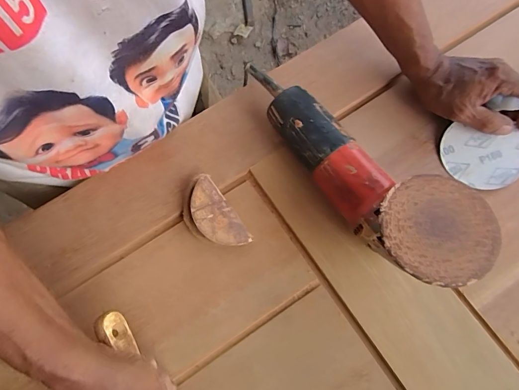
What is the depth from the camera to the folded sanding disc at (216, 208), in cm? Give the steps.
Edge pixels: (194, 176), (244, 244)
True size parallel to the image plane ≈ 10.0 cm
Size in the image = sqrt((244 - 194)^2 + (244 - 176)^2) = 84 px
Focal length ≈ 340 px
Depth = focal length * true size / size in the image = 340 * 10.0 / 84 = 40.5 cm
